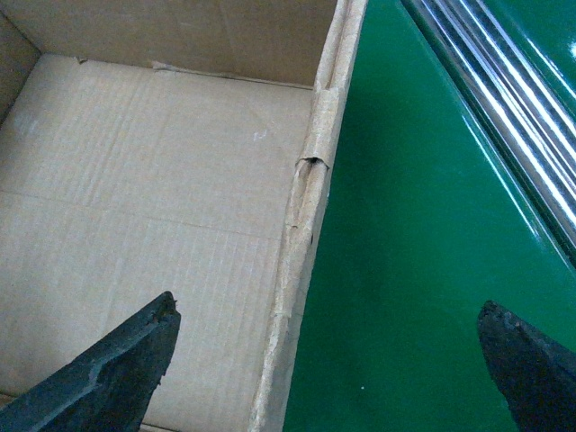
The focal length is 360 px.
[INFO] the shiny pale strip horizontal side vs hand: Right
[INFO] the shiny pale strip forward distance from tips along the gripper's axis: 11.9 inches
[INFO] hand-cam up/down offset from the gripper's centerline to the shiny pale strip: 0.6 inches up
